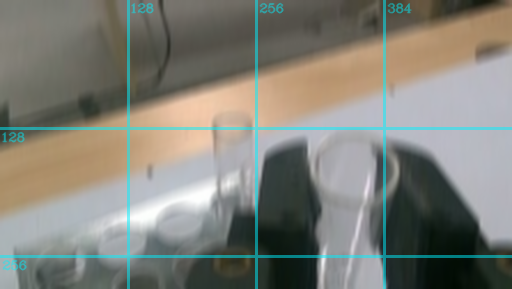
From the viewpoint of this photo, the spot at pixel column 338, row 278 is 0.11 meters away.
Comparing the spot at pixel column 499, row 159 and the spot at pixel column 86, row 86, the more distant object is the spot at pixel column 86, row 86.
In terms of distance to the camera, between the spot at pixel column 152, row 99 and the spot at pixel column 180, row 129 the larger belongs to the spot at pixel column 152, row 99.
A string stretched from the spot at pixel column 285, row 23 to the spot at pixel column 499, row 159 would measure 1.69 meters.
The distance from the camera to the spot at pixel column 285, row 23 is 1.95 meters.
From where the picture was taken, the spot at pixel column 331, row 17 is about 1.98 meters away.
